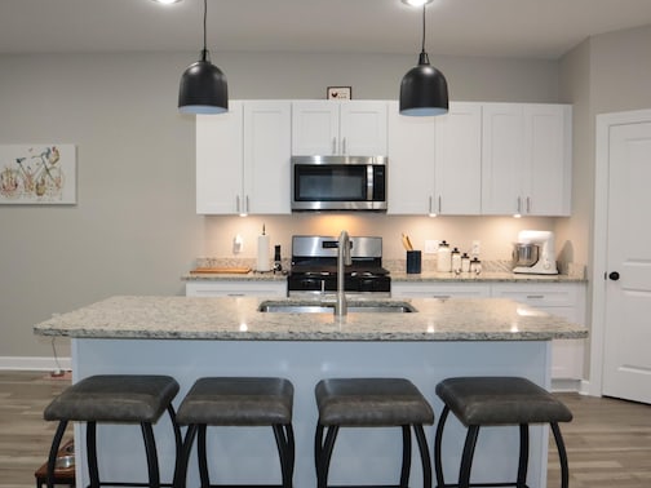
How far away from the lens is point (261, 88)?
15.7ft

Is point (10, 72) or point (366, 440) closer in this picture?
point (366, 440)

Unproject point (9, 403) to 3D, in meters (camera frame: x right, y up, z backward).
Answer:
(-2.22, -1.12, -3.96)

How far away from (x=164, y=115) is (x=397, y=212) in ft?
6.98

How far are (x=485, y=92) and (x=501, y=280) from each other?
1.67 meters

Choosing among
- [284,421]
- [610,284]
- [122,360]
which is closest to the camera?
[284,421]

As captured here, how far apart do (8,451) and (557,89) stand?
191 inches

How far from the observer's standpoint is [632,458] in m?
3.14

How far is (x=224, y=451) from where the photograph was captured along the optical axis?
2.37 meters

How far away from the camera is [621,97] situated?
4.16 meters

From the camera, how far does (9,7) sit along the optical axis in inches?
149

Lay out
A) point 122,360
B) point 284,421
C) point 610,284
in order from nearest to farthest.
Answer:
point 284,421 < point 122,360 < point 610,284

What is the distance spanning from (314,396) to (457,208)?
259 cm

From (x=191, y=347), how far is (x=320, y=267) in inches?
87.0

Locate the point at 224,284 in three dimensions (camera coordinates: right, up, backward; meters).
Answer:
(-0.77, -0.31, -4.28)

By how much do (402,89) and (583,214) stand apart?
2.55 meters

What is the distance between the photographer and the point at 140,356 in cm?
238

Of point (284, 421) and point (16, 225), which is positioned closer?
point (284, 421)

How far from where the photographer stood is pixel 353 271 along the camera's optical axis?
439cm

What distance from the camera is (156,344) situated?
2.38 meters

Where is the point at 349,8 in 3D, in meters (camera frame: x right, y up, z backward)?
(0.16, 1.56, -3.76)

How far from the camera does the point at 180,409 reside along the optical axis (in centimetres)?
196
